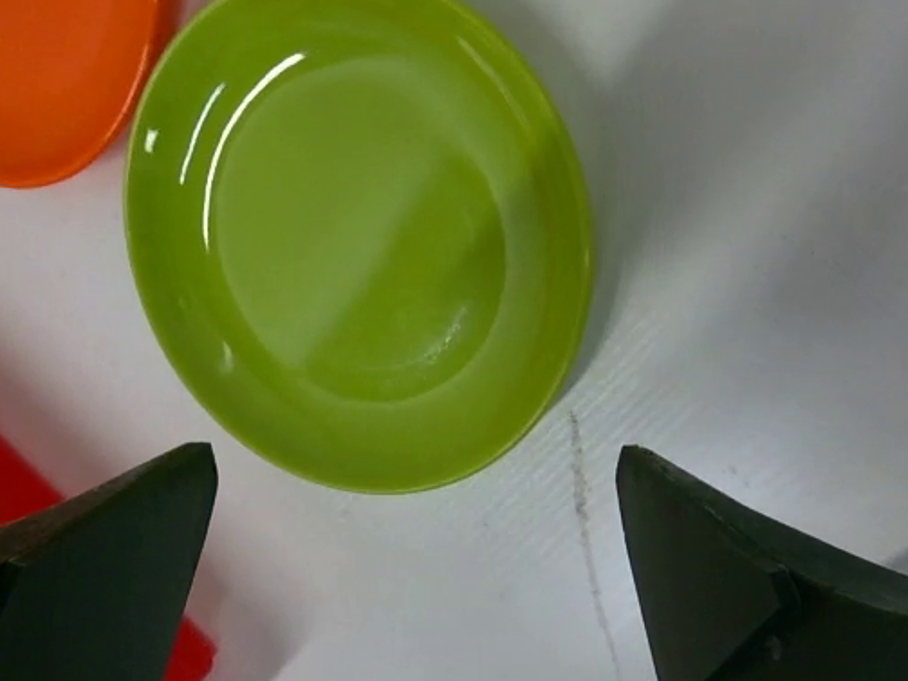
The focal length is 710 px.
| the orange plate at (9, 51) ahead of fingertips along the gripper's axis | 0.156m |
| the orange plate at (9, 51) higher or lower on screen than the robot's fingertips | higher |
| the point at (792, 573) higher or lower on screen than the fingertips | lower |
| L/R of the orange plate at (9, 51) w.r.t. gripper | left |
